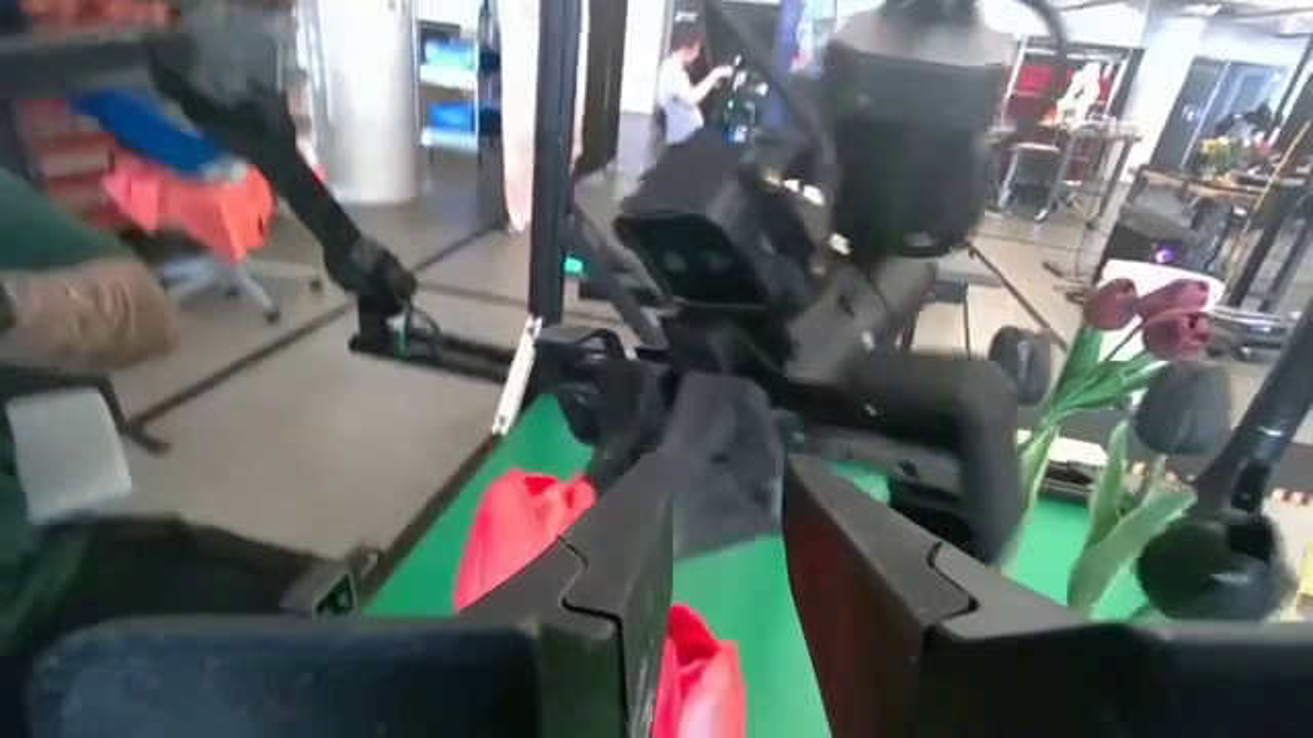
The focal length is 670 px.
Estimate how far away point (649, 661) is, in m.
0.080
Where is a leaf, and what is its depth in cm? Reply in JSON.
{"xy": [1110, 488], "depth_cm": 33.9}
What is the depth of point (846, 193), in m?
0.238
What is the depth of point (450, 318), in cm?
311.5
